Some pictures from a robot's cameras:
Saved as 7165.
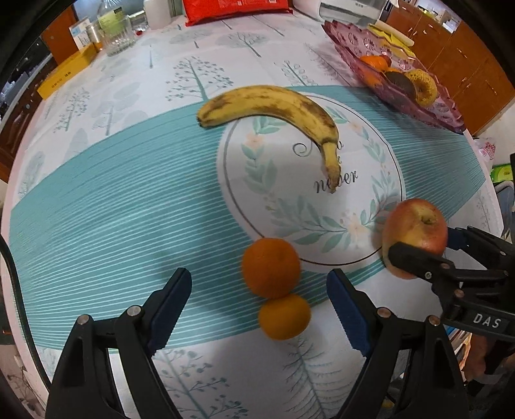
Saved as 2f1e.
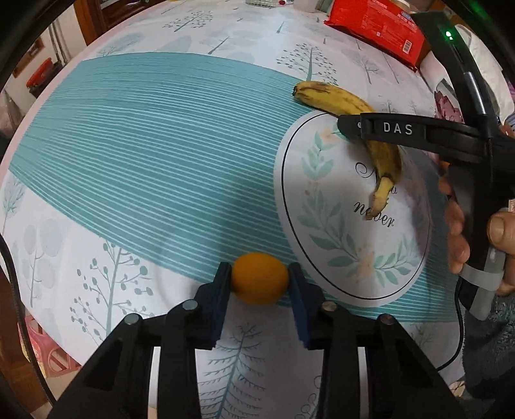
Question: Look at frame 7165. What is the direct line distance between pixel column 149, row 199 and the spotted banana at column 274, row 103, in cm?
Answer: about 14.3 cm

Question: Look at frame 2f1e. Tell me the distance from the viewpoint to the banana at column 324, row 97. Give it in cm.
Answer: about 15.4 cm

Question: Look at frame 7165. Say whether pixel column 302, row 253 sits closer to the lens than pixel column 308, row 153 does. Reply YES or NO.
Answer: YES

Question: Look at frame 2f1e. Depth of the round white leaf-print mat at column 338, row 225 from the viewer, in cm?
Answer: about 14.9 cm

